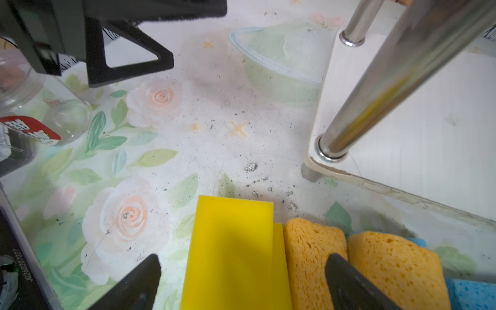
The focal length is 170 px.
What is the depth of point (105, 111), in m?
0.28
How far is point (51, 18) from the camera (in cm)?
7.3
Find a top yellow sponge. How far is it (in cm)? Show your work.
Position in the image: (230, 255)
Opposite edges: (189, 252), (272, 260)
Size in the image = sqrt((272 - 189)^2 + (260 - 252)^2) = 83 px
Physical size ≈ 7.0 cm
Depth = focal length * physical size / size in the image = 170 * 7.0 / 83 = 14.3 cm
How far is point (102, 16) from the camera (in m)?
0.07
